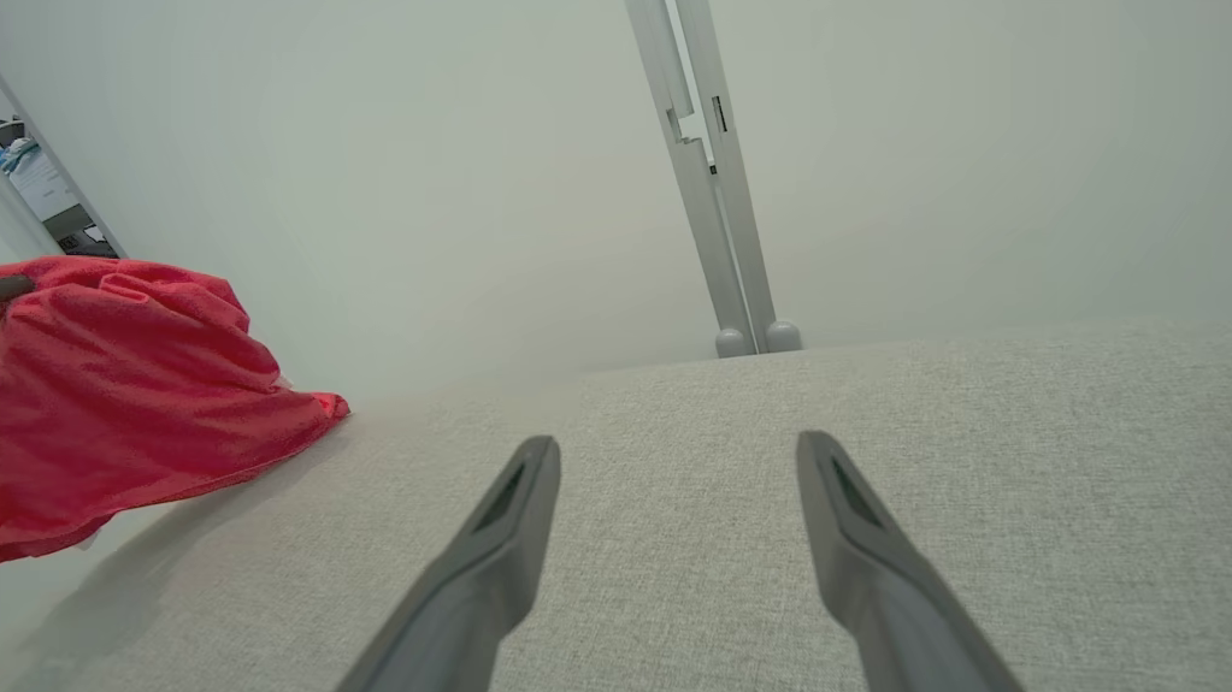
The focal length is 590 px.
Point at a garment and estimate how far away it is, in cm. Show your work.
Position in the image: (116, 383)
Edge pixels: (73, 257), (157, 503)
Span in the image = sqrt((157 - 73)**2 + (503 - 257)**2) = 260 px
Physical span ~ 17.5 cm
Distance = focal length * physical span / span in the image = 590 * 17.5 / 260 = 39.7 cm
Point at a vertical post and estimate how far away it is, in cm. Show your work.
Position in the image: (708, 213)
Edge pixels: (673, 171), (740, 153)
Span in the image = sqrt((740 - 673)**2 + (171 - 153)**2) = 69 px
Physical span ~ 7.7 cm
Distance = focal length * physical span / span in the image = 590 * 7.7 / 69 = 65.8 cm
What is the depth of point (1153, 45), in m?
0.479
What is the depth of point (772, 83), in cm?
59.2
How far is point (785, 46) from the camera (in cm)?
56.9
